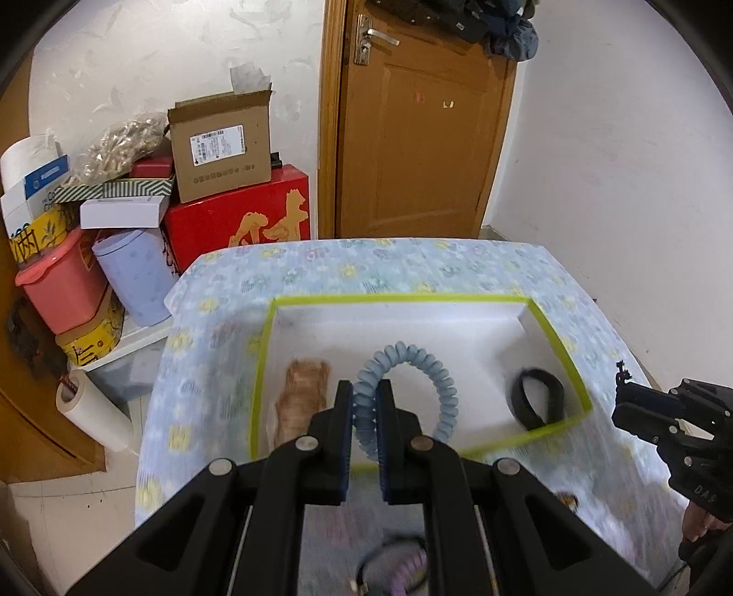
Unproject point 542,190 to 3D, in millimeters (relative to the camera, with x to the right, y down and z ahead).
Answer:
(853, -587, 1042)

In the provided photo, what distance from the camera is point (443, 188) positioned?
1.109 metres

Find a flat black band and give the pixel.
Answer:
(536, 399)

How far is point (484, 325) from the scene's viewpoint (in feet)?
0.942

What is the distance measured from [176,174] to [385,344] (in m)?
0.627

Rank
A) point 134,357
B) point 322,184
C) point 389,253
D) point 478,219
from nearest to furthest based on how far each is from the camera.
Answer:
point 389,253, point 134,357, point 322,184, point 478,219

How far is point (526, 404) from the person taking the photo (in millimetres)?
201

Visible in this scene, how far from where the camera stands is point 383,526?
0.148m

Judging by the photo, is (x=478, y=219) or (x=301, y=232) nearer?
(x=301, y=232)

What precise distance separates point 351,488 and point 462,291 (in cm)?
25.6

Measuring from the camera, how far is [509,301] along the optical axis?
283mm

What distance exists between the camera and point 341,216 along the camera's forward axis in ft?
3.186

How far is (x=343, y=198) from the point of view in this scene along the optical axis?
0.922 metres

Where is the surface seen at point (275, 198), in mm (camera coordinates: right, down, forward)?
(-231, -306, 678)

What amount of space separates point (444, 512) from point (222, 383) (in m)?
0.218

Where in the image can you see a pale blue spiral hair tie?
(414, 380)

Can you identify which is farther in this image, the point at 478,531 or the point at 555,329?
the point at 555,329

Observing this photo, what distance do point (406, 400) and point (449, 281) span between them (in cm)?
18.2

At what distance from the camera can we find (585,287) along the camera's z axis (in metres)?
0.980

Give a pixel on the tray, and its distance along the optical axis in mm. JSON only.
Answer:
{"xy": [556, 342], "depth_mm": 240}
